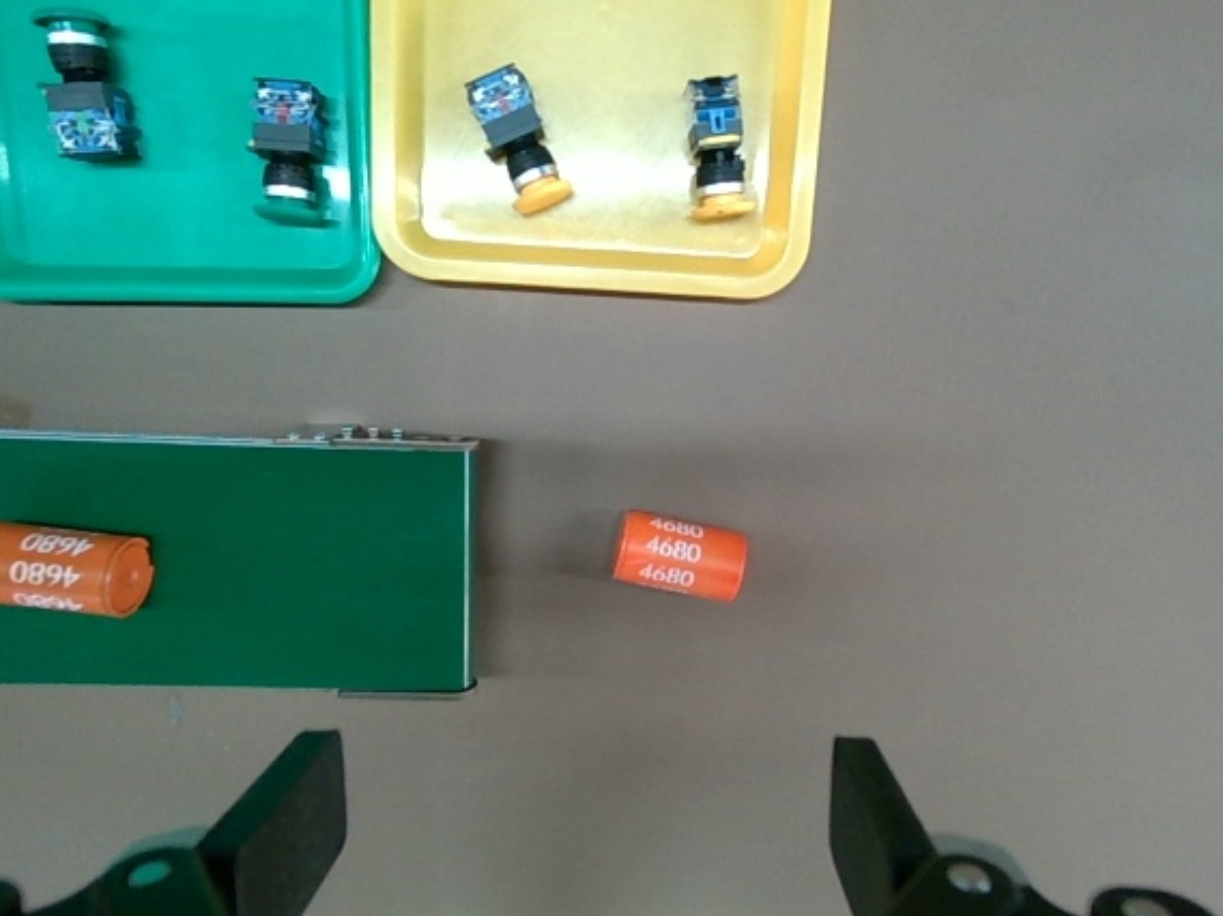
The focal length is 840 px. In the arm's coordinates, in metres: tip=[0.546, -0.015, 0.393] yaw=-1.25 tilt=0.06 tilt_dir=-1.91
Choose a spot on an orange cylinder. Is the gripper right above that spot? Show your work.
Orange cylinder: at (11, 564)
Going straight down, the gripper lands at: (599, 453)
Gap right in the image ≈ -0.324 m
Gap up in the image ≈ -0.042 m
Image right, in the arm's axes = (cos(yaw), sin(yaw)) = (cos(-1.25), sin(-1.25)) = (0.315, -0.949)
Image up, in the arm's axes = (-sin(yaw), cos(yaw)) = (0.949, 0.315)
Move = gap right × image right + gap up × image up = -0.324 × (0.315, -0.949) + (-0.042) × (0.949, 0.315) = (-0.142, 0.294) m
New position = tip + move = (0.546, -0.015) + (-0.142, 0.294) = (0.404, 0.279) m
Distance to move = √((-0.142)² + 0.294²) = 0.326 m
Lined up (within 0.02 m)? 0.326 ≥ 0.02, so no
